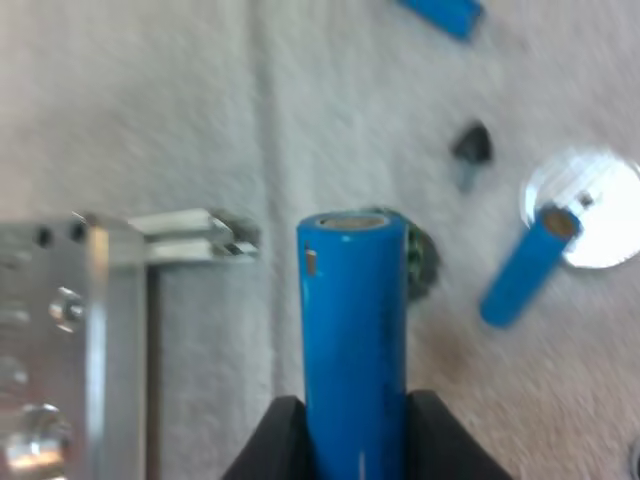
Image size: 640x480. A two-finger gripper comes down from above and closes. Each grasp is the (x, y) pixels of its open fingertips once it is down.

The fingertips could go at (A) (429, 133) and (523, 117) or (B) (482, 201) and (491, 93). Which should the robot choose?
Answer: B

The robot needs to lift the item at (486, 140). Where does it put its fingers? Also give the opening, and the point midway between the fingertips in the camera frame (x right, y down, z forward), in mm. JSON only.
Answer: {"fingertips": [[439, 166], [513, 127]], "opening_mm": 37, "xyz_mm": [66, -48, 282]}

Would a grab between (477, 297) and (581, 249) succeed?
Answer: No

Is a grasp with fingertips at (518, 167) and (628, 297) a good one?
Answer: Yes

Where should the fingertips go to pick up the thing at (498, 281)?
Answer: [[486, 243], [566, 305]]

